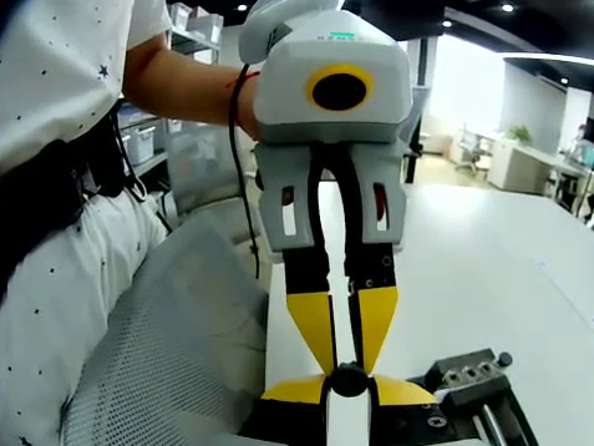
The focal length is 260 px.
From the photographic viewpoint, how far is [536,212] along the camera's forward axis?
2.199 ft

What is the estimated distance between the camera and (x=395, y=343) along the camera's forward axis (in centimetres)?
29.7

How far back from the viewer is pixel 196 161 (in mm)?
1489

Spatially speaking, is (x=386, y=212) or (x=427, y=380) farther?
(x=427, y=380)

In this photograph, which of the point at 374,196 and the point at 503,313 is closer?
the point at 374,196

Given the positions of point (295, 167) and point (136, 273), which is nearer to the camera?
point (295, 167)

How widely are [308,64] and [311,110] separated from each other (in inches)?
0.92

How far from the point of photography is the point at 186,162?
145.8 cm

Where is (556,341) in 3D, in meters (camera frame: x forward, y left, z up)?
(0.231, -0.400, -0.179)

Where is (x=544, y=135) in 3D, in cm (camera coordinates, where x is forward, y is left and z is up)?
(341.5, -487.9, 204.6)

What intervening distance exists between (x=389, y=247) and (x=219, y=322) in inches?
9.95

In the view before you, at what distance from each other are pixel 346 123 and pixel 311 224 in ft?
0.173

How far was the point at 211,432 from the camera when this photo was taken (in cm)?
19.0

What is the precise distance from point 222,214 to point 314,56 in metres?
1.503

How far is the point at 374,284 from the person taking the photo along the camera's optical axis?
12.3 cm

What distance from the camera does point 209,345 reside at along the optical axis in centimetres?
26.9

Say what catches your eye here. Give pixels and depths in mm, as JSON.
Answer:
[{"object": "rubber stopper", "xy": [348, 380], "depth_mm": 105}]

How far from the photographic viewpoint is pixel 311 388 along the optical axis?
8.5cm
